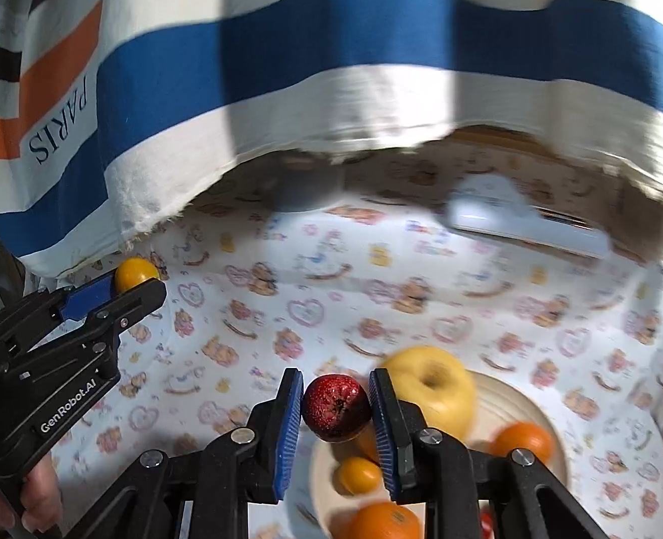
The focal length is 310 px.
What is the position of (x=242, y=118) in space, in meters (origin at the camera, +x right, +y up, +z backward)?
(-0.059, 0.102, -0.183)

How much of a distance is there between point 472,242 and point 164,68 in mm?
235

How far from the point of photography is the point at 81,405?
8.2 cm

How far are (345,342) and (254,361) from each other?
9.7 centimetres

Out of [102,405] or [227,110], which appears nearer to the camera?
[227,110]

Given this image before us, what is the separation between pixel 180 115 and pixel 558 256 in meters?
0.280

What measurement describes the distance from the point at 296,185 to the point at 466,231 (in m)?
0.139

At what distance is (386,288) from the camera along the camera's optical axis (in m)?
0.250

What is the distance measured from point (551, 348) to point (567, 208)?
0.151 meters

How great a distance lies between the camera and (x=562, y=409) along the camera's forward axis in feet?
0.736

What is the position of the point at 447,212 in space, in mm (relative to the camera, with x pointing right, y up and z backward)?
(88, 45, -221)

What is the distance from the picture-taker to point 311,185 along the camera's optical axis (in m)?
0.248

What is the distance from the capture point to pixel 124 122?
12.6 cm

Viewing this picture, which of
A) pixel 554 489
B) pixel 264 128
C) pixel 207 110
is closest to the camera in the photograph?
pixel 554 489

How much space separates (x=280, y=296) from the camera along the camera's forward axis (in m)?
0.281

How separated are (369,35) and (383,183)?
0.187 metres

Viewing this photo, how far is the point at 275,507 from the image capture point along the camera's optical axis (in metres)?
0.169

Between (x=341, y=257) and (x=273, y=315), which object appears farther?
(x=273, y=315)

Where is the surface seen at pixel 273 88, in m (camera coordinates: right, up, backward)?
(-0.037, 0.118, -0.173)

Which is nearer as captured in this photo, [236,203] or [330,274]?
[330,274]

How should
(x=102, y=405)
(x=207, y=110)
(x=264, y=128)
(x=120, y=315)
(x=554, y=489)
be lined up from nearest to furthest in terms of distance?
(x=554, y=489) → (x=120, y=315) → (x=207, y=110) → (x=264, y=128) → (x=102, y=405)

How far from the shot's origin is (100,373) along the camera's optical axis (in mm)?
92

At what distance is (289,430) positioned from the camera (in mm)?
84
